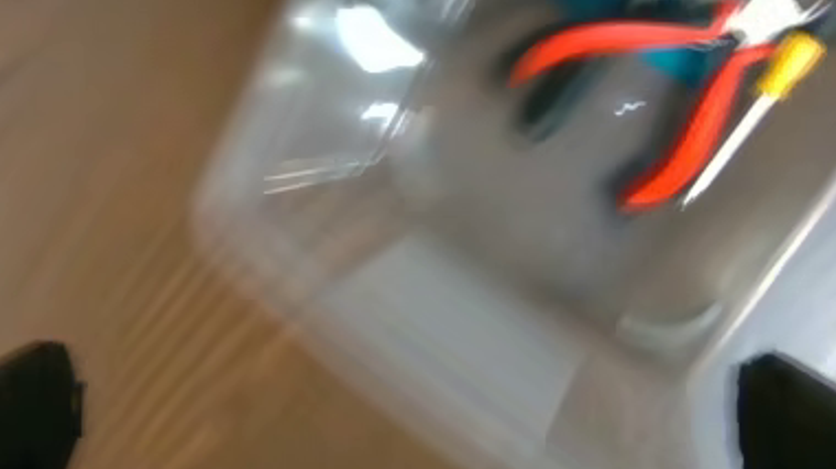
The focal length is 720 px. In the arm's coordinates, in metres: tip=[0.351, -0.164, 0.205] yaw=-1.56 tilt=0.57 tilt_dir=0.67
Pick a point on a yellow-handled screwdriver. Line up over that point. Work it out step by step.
Yellow-handled screwdriver: pixel (797, 56)
Spot straight below the gripper: (597, 210)
Gap right in the picture ≈ 0.071 m
Gap up in the picture ≈ 0.060 m
Picture right, in the arm's axes = (cos(yaw), sin(yaw)) = (cos(-1.56), sin(-1.56)) = (0.011, -1.000)
Picture up, in the arm's axes = (-sin(yaw), cos(yaw)) = (1.000, 0.011)
Move = gap right × picture right + gap up × picture up = 0.071 × (0.011, -1.000) + 0.060 × (1.000, 0.011) = (0.061, -0.070) m
Target = tip + move = (0.351, -0.164) + (0.061, -0.070) = (0.412, -0.234) m
Length of the move = √(0.061² + (-0.070)²) = 0.093 m
Lined up before the move (within 0.02 m)? 0.093 ≥ 0.02, so no
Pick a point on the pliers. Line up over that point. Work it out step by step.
Pliers: pixel (749, 23)
Spot straight below the gripper: (597, 210)
Gap right in the picture ≈ 0.054 m
Gap up in the picture ≈ 0.071 m
Picture right, in the arm's axes = (cos(yaw), sin(yaw)) = (cos(-1.56), sin(-1.56)) = (0.011, -1.000)
Picture up, in the arm's axes = (-sin(yaw), cos(yaw)) = (1.000, 0.011)
Move = gap right × picture right + gap up × picture up = 0.054 × (0.011, -1.000) + 0.071 × (1.000, 0.011) = (0.072, -0.053) m
Target = tip + move = (0.351, -0.164) + (0.072, -0.053) = (0.423, -0.217) m
Length of the move = √(0.072² + (-0.053)²) = 0.089 m
Lined up before the move (within 0.02 m)? 0.089 ≥ 0.02, so no
